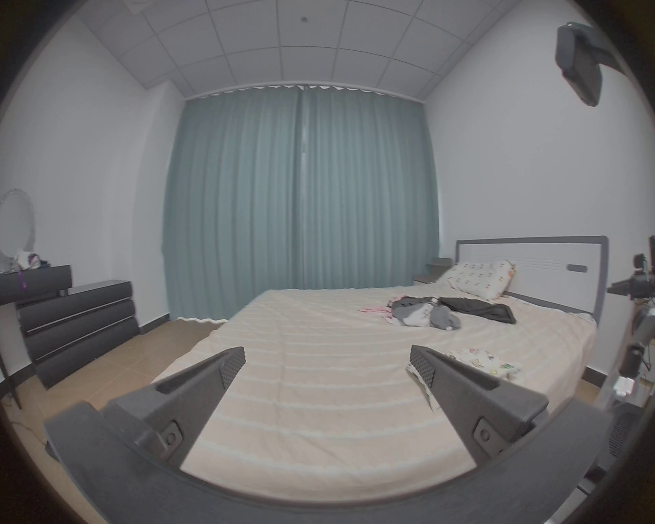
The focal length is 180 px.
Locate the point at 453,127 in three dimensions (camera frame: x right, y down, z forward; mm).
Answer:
(1452, -1546, 1433)

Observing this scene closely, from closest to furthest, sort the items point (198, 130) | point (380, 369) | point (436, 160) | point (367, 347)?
1. point (380, 369)
2. point (367, 347)
3. point (198, 130)
4. point (436, 160)

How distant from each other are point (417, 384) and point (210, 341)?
0.754m

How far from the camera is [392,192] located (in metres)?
1.867

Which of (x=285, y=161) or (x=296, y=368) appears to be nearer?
(x=296, y=368)

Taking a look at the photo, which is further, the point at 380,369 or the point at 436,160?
the point at 436,160

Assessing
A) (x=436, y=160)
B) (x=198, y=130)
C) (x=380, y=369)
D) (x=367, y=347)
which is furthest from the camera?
(x=436, y=160)

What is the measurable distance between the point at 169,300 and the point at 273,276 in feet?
4.406

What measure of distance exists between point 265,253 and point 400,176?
5.760ft

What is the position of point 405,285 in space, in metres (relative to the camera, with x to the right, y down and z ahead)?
(0.965, 0.280, 2.034)

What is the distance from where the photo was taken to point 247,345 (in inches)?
24.42

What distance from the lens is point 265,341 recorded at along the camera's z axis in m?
0.657

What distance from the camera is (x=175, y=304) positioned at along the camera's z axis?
1.657 m

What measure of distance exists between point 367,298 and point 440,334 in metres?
0.673

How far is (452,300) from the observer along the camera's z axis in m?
0.876

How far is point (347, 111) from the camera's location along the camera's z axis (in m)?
1.745

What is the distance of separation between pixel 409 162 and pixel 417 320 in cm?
195.8

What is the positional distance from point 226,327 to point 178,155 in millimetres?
2174

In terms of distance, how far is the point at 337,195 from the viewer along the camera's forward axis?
1811mm

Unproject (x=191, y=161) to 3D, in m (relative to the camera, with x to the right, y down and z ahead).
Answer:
(-1.549, -1.165, 1.554)

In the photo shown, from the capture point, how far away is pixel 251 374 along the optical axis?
0.449 meters

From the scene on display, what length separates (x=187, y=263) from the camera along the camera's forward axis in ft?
5.414

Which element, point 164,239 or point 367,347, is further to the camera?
point 164,239
